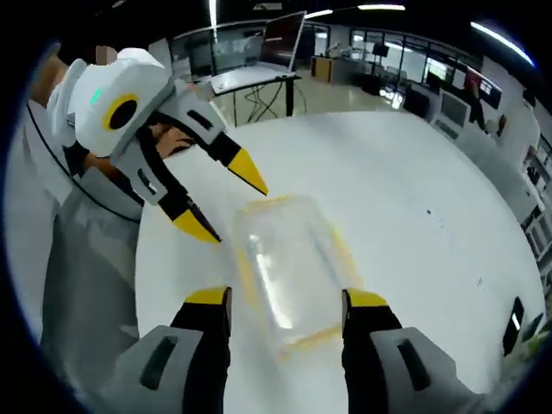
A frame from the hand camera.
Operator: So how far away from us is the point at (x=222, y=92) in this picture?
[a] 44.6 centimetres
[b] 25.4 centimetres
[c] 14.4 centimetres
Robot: [a]
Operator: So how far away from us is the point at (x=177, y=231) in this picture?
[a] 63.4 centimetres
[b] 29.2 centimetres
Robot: [b]
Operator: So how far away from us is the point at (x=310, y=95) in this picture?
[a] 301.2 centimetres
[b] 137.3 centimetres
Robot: [a]
